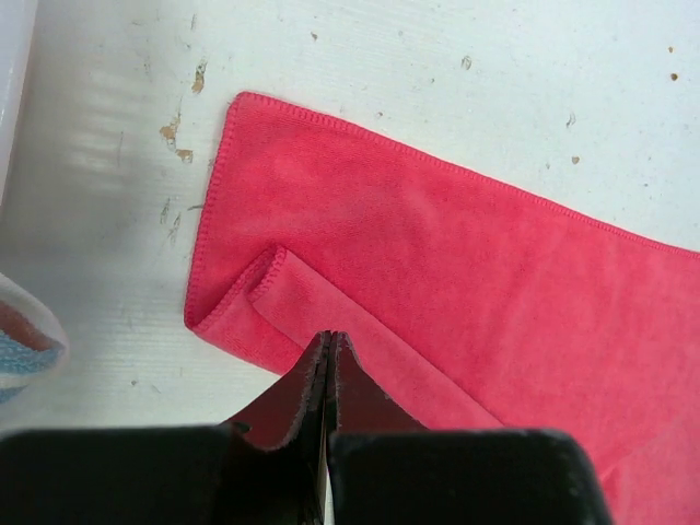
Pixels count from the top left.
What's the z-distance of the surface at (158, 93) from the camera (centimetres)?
roughly 22.2 cm
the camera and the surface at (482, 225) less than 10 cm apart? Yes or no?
no
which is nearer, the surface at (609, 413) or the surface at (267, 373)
the surface at (267, 373)
